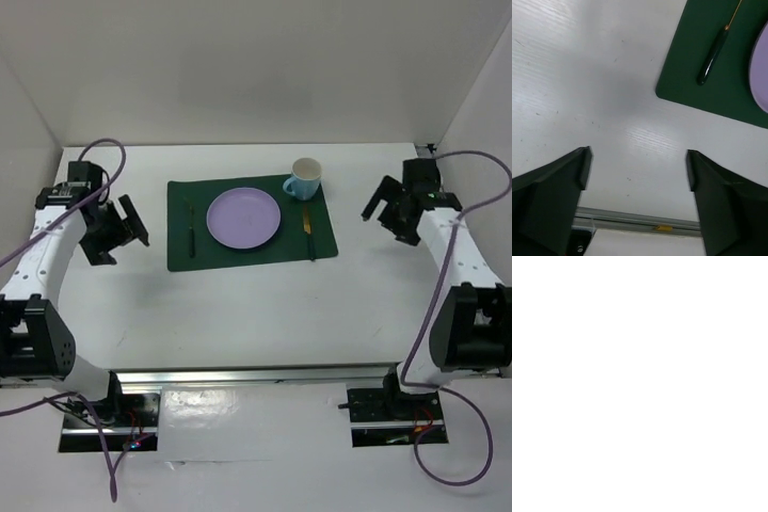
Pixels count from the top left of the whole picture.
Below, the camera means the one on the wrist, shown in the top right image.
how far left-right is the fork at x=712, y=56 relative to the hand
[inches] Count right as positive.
4.0
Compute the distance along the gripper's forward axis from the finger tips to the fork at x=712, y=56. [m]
0.197
